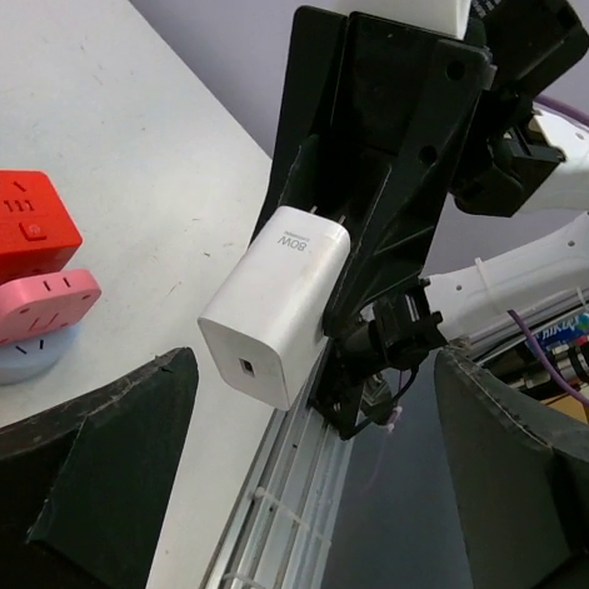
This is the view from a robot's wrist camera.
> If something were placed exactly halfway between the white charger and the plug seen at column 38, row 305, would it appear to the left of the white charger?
Yes
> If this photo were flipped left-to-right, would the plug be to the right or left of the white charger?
Right
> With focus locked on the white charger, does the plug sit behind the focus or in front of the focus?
Behind the focus
